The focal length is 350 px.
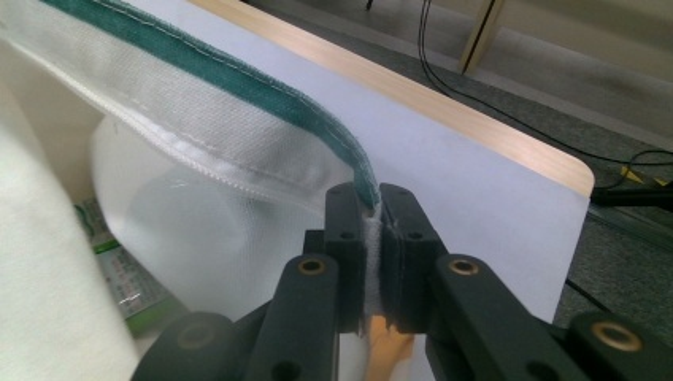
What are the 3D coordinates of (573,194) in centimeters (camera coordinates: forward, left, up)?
(31.1, -21.5, -0.4)

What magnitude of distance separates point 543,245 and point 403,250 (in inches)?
10.01

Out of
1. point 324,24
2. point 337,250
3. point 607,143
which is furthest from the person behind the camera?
point 324,24

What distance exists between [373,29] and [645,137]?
1.218m

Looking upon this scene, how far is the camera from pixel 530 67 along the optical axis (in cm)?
154.3

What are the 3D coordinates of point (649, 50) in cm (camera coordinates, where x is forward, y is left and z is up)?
(113.1, -103.4, 46.1)

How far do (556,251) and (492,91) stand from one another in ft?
4.432

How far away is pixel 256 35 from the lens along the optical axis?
0.425m

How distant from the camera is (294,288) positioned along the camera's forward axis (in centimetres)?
6.4

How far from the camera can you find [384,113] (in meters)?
0.357

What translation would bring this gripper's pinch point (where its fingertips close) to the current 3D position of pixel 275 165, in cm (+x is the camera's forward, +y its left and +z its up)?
(0.6, 3.0, 1.5)

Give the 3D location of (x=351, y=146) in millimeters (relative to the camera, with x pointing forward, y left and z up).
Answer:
(112, -5, 14)

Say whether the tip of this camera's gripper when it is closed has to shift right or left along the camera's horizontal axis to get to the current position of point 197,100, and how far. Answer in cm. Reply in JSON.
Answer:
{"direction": "left", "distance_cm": 4.8}

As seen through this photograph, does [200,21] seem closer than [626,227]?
Yes

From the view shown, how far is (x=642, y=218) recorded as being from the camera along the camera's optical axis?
1.120m

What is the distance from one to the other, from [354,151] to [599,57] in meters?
1.513

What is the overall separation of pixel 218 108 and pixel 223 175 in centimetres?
2.3

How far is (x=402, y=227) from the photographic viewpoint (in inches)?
3.27

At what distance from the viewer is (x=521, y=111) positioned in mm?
1383

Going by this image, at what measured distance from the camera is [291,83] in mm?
374

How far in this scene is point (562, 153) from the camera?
0.363m

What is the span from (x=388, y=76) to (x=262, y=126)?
0.343 m

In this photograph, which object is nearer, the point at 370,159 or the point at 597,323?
the point at 597,323

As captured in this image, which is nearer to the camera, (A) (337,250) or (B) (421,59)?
(A) (337,250)

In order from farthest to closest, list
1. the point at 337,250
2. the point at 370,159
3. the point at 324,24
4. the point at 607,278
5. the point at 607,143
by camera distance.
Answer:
the point at 324,24 > the point at 607,143 > the point at 607,278 > the point at 370,159 > the point at 337,250

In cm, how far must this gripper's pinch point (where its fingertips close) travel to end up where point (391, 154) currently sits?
22.1

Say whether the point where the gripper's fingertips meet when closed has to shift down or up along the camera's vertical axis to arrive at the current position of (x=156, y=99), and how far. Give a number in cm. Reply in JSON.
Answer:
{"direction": "up", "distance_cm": 3.2}
